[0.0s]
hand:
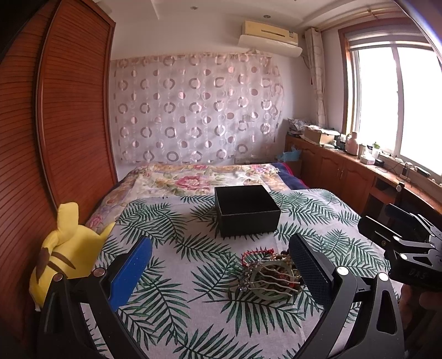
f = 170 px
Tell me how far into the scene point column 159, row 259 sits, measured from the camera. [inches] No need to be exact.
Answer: 11 in
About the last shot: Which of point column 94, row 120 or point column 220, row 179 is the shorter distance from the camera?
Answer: point column 94, row 120
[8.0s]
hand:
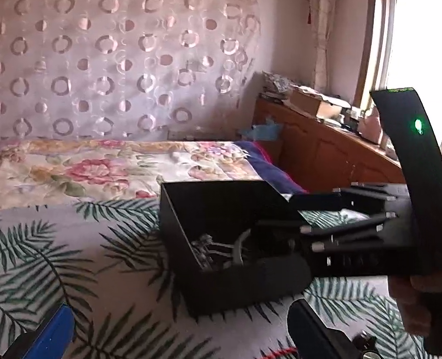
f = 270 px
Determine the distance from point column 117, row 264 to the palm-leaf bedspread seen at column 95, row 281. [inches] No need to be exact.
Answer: 1 in
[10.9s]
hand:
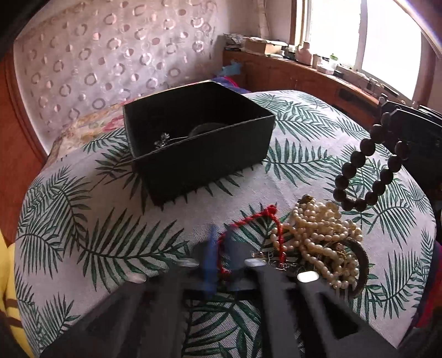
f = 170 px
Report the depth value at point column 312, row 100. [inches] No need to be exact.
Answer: 13 in
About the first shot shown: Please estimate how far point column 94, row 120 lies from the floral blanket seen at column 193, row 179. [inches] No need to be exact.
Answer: 35 in
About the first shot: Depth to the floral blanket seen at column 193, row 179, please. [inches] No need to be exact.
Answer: 53 in
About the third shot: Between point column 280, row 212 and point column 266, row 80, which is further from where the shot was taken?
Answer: point column 266, row 80
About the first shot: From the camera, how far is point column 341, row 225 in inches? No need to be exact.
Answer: 14 in
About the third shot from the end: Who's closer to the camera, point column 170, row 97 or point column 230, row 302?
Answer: point column 230, row 302
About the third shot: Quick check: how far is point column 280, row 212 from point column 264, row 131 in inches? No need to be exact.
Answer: 3 in
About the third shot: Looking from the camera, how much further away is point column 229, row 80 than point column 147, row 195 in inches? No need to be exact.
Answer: 42 in
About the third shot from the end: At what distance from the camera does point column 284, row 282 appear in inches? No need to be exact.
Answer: 9 in
